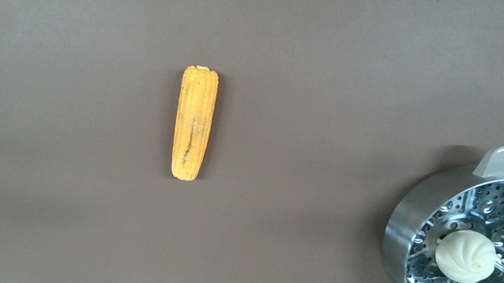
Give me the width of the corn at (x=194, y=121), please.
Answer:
About 4.8 centimetres
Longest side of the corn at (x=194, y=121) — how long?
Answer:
About 15.2 centimetres
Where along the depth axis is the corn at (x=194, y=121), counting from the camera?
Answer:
About 49.2 centimetres
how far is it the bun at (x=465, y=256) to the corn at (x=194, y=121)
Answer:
About 43.0 centimetres
